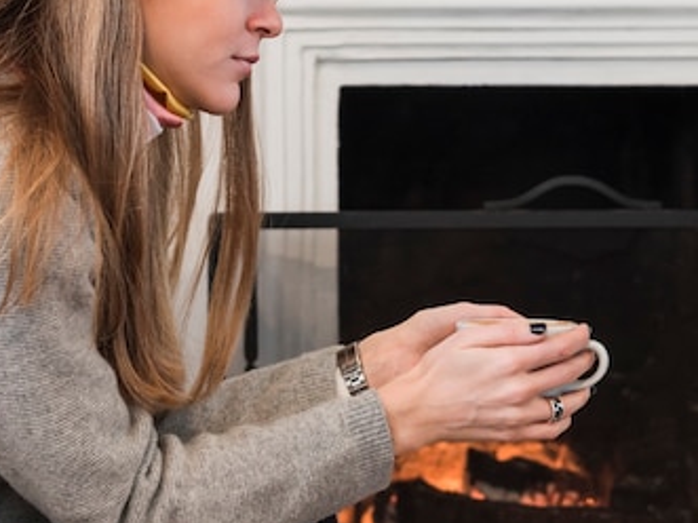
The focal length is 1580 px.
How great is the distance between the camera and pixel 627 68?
6.54 ft

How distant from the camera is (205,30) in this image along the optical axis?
1.18m

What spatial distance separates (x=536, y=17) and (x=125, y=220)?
93 cm

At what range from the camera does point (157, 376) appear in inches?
48.0

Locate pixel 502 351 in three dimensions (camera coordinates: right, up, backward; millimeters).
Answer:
(116, -68, -1189)

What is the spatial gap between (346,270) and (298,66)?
279 mm

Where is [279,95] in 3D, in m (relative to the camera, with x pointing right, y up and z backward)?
(-0.09, 0.20, -1.93)

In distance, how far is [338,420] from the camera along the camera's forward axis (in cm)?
114

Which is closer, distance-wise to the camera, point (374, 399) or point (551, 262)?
point (374, 399)

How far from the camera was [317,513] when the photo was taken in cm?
115

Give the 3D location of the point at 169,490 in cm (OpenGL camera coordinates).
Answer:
(-13, -16, -111)

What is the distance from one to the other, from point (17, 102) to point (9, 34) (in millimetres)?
78

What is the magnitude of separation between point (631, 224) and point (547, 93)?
1.21ft

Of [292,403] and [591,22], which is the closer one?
[292,403]

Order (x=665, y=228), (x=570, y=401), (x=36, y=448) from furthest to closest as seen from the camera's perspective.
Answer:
1. (x=665, y=228)
2. (x=570, y=401)
3. (x=36, y=448)

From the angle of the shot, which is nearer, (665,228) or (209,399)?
(209,399)

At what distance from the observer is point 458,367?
1.18m

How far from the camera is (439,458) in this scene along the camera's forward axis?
6.18 ft

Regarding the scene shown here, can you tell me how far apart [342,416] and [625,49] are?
3.19ft

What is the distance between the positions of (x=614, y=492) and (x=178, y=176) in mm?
745

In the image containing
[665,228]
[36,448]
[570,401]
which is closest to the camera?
[36,448]

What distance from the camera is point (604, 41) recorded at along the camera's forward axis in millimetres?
1959

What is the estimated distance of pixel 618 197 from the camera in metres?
1.98
